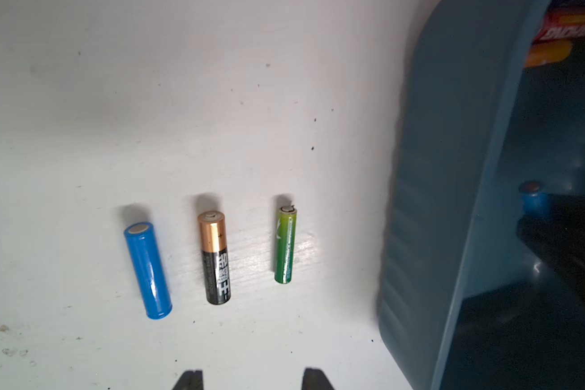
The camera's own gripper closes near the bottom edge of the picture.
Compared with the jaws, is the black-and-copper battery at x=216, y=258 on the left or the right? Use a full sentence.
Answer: The black-and-copper battery at x=216, y=258 lies to the gripper's left.
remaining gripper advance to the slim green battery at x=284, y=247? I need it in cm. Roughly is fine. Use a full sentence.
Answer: To be level with the slim green battery at x=284, y=247, the gripper must still advance 8 cm.
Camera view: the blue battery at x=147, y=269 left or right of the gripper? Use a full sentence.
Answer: The side of the gripper that the blue battery at x=147, y=269 is on is the left.
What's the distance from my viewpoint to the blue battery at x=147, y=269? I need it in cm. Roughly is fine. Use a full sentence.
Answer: Seen from the camera, the blue battery at x=147, y=269 lies at a depth of 15 cm.
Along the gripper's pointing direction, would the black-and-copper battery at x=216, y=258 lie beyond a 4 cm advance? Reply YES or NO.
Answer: YES
